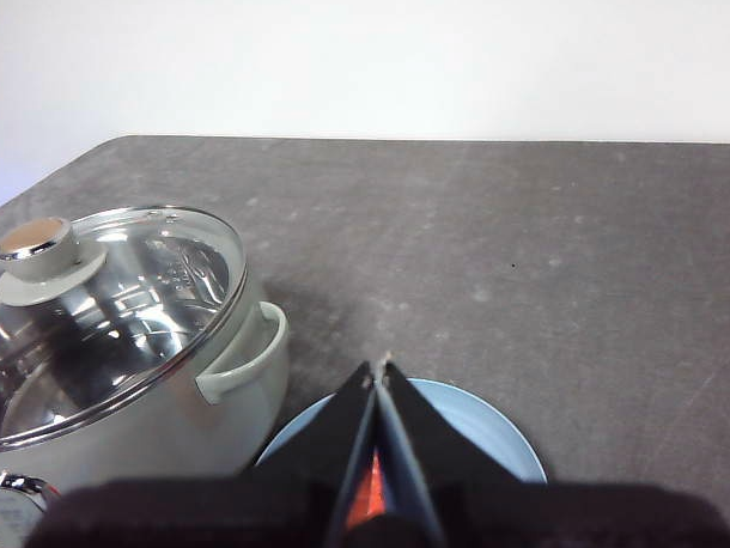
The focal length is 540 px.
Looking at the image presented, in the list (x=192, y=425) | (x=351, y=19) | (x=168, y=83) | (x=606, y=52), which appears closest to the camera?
(x=192, y=425)

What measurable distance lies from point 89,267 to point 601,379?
0.374 m

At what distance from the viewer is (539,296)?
50.1 centimetres

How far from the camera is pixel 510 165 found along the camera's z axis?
703 mm

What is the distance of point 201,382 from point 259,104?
0.666 metres

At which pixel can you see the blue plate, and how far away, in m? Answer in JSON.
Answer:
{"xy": [487, 436], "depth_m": 0.383}

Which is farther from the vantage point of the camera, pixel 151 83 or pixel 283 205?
pixel 151 83

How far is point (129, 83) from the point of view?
95.0 centimetres

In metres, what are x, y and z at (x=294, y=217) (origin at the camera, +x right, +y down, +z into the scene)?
(-0.089, -0.072, 0.687)

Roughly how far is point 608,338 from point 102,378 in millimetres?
428

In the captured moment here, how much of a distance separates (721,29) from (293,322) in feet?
1.878

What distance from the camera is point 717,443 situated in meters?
0.360

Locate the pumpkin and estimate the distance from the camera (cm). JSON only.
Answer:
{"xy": [367, 494], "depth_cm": 11.0}

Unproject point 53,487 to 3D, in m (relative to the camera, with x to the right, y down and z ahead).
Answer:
(-0.170, 0.117, 0.300)

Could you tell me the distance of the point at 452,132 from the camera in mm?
794

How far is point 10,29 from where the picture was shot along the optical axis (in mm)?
954

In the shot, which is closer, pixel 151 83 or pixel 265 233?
pixel 265 233

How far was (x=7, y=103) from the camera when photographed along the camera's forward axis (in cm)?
105.9

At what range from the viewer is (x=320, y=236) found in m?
0.644
